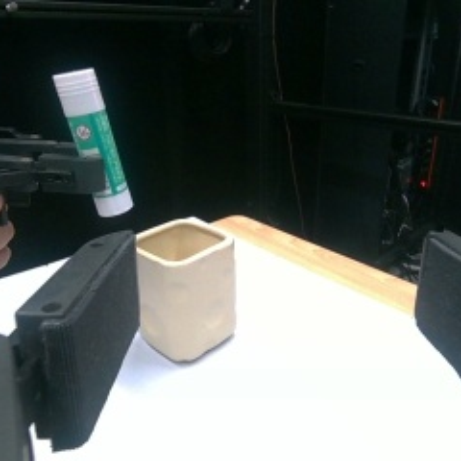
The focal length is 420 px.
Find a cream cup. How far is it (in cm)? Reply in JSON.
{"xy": [187, 287], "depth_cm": 35.2}
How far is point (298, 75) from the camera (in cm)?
147.1
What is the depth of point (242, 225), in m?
0.74
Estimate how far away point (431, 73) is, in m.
1.97
